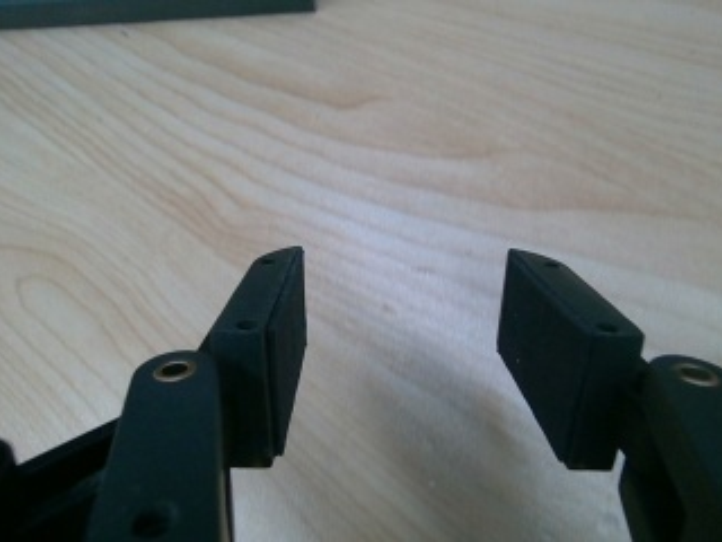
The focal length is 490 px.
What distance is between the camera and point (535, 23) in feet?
0.631

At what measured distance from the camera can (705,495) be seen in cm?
5.0

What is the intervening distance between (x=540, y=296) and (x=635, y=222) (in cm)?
7.6

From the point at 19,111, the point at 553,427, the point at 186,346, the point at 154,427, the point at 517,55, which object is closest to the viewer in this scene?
the point at 154,427

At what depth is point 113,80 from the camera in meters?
0.212

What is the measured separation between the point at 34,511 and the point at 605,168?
0.160 m

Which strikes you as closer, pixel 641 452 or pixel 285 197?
pixel 641 452

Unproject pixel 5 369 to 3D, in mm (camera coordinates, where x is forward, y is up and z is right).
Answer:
(146, -29, -106)

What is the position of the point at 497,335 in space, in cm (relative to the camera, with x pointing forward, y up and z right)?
(12.5, -1.6, 3.5)

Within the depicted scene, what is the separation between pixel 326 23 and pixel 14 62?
5.94 inches

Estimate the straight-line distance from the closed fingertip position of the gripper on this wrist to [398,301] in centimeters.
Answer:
2.6

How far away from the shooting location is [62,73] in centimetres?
22.1

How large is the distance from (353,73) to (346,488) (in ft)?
0.489

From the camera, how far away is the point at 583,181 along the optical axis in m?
0.150

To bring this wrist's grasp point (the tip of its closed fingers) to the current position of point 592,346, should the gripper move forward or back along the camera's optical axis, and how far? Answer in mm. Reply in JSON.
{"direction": "back", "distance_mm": 42}

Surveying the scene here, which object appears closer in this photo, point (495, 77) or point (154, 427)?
point (154, 427)

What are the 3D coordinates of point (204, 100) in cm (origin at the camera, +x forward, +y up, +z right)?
(19.6, 6.8, -6.3)

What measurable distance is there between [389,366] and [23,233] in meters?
0.139

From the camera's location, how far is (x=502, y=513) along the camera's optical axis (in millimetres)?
108

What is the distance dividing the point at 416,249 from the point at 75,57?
0.192 meters

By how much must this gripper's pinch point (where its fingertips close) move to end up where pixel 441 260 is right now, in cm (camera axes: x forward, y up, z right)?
(3.0, 0.9, 1.4)

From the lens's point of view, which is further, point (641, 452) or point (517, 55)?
point (517, 55)

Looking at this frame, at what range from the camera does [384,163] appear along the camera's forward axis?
0.165 metres

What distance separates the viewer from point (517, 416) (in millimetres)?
118

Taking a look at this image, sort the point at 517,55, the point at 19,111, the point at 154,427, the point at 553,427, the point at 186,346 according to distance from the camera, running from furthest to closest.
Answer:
the point at 19,111
the point at 517,55
the point at 186,346
the point at 553,427
the point at 154,427

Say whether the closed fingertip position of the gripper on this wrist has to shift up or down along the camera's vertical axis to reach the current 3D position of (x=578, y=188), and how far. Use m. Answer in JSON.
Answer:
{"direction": "up", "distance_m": 0.032}

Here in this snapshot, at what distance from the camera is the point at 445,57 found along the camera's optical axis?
189mm
